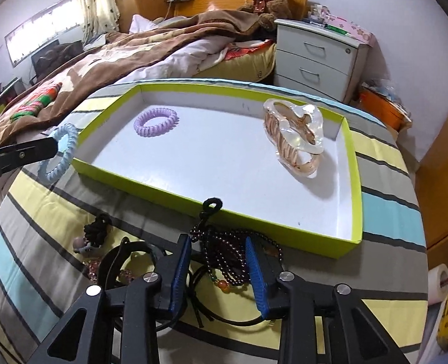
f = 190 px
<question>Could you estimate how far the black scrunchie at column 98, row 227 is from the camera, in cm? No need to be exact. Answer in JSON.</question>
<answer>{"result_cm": 13}</answer>
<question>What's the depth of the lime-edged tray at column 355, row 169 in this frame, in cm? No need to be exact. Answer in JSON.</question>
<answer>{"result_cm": 13}</answer>
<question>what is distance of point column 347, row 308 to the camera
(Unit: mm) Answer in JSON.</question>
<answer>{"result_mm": 52}</answer>
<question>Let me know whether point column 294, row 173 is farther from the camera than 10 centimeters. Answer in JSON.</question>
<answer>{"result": true}</answer>
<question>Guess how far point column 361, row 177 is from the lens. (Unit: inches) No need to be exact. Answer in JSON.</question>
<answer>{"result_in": 7}</answer>
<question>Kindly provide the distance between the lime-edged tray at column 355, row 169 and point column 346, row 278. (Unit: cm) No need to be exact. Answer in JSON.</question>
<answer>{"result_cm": 9}</answer>
